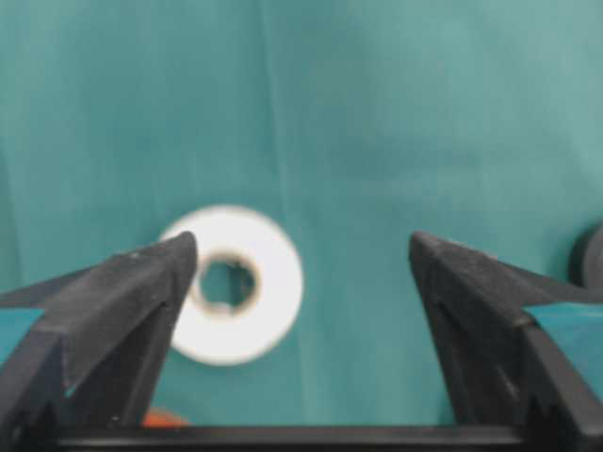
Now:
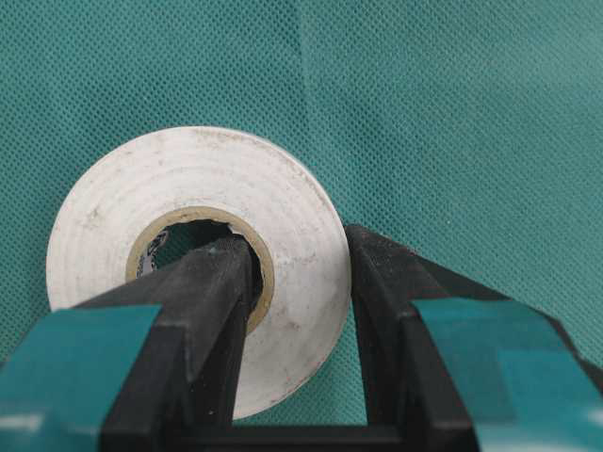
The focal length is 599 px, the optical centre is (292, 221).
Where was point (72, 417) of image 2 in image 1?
on the gripper
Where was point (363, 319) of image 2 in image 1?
on the gripper
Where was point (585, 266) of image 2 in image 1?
hidden
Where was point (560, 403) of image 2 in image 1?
on the gripper
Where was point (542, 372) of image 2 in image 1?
on the gripper
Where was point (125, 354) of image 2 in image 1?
on the gripper
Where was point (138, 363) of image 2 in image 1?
on the gripper
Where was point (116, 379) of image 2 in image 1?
on the gripper
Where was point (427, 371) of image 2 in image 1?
on the gripper
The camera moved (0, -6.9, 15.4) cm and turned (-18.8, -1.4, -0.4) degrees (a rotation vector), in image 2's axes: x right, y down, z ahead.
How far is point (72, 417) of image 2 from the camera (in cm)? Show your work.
Same point in image 1: it moves with the camera, so can't triangulate
Depth ≈ 6.5 cm
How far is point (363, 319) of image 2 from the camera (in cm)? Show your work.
Same point in image 1: it moves with the camera, so can't triangulate
Depth ≈ 12.4 cm
